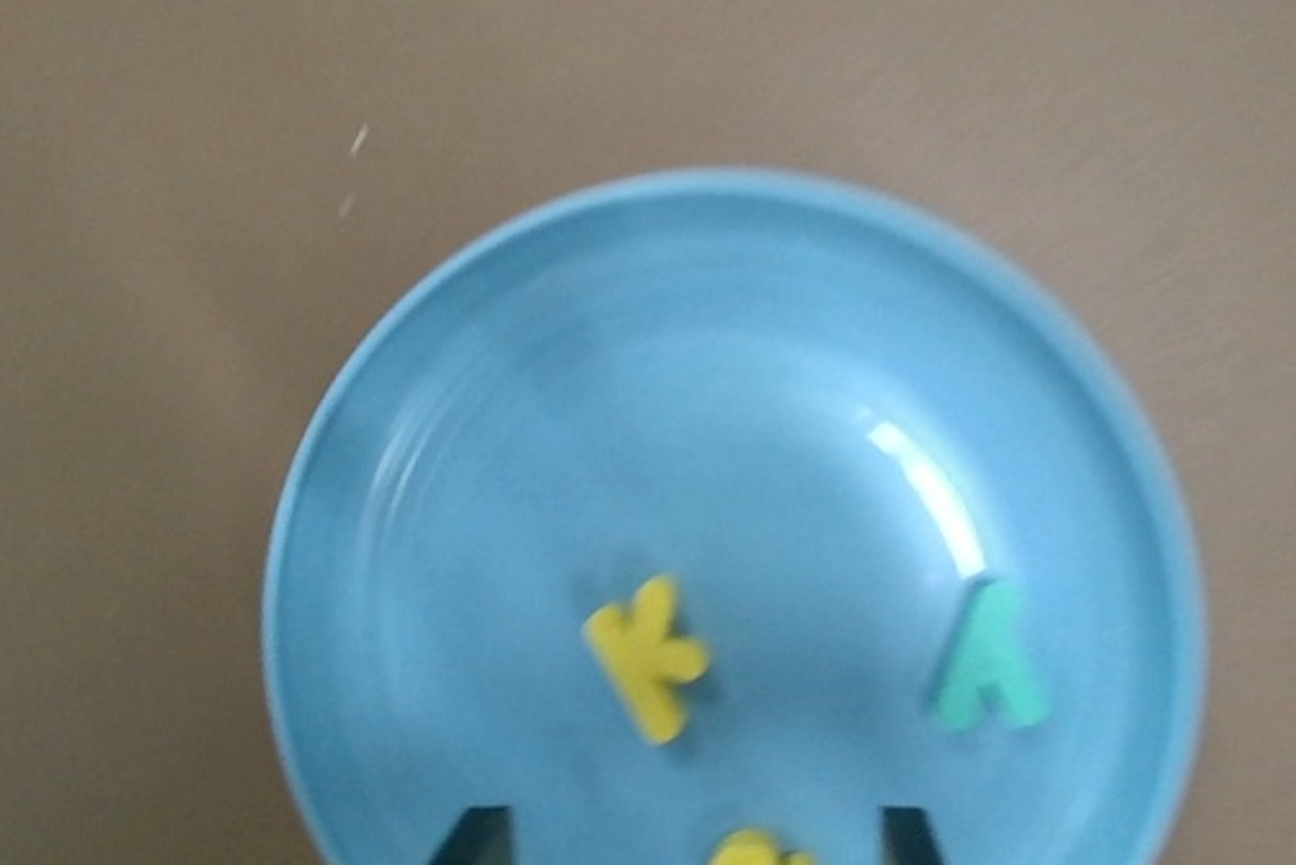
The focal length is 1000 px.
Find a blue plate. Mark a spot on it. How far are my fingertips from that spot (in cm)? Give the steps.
Where the fingertips would meet: pixel (693, 854), depth ~ 16.4 cm
Blue plate: pixel (768, 388), depth ~ 22.6 cm
Ahead = object depth - fingertip depth = 22.6 - 16.4 = 6.2 cm
Right of the fingertips ~ 1.3 cm
Down from the fingertips ~ -8.2 cm
Total distance = sqrt(ahead**2 + right**2 + down**2) = sqrt(6.2**2 + 1.3**2 + (-8.2)**2) = 10.4 cm
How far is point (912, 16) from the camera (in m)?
0.222
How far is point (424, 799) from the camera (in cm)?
23.6
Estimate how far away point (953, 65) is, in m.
0.222
